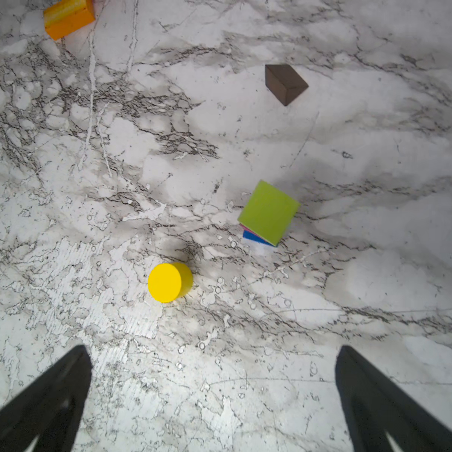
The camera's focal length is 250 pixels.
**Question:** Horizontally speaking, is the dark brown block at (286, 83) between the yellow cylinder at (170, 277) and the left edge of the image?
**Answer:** no

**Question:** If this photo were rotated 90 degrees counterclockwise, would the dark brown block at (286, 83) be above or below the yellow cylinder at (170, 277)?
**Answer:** above

